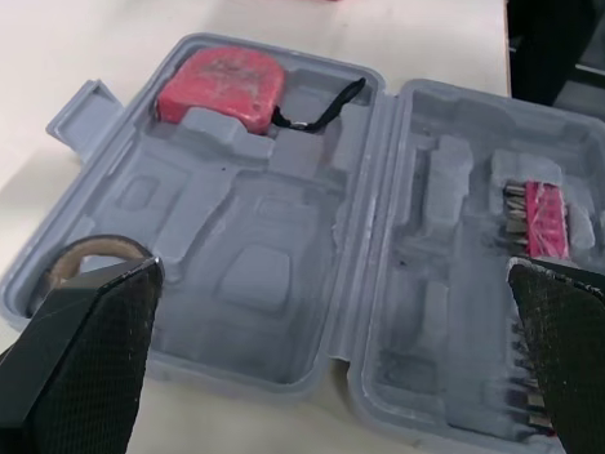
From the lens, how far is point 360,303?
19.0 cm

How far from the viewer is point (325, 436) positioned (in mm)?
175

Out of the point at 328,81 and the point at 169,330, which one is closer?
the point at 169,330

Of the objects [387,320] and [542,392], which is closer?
[542,392]

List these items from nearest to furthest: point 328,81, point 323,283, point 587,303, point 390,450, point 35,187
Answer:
point 587,303
point 390,450
point 323,283
point 35,187
point 328,81

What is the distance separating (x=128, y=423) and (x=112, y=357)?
0.014 meters

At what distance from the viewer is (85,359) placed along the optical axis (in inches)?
2.61

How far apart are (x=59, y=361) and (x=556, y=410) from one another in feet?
0.255

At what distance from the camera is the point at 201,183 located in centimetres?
22.9

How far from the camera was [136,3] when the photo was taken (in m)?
0.350

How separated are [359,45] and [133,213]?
0.203m

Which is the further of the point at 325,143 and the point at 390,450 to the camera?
the point at 325,143

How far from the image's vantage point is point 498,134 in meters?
0.279

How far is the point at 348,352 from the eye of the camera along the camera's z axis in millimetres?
177

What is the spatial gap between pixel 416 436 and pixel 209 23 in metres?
0.290

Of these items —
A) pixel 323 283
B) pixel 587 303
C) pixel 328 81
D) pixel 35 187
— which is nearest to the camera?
pixel 587 303

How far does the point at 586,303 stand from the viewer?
0.077 metres

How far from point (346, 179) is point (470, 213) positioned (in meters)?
0.060

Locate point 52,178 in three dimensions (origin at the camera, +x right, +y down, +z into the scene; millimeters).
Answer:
(-121, -23, 240)

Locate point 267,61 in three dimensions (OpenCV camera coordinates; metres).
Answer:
(-0.019, -0.090, 0.277)

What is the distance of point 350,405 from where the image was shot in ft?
0.596

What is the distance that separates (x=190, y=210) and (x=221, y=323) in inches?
2.12

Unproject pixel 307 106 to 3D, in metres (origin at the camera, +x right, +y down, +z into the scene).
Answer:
(0.002, -0.067, 0.282)
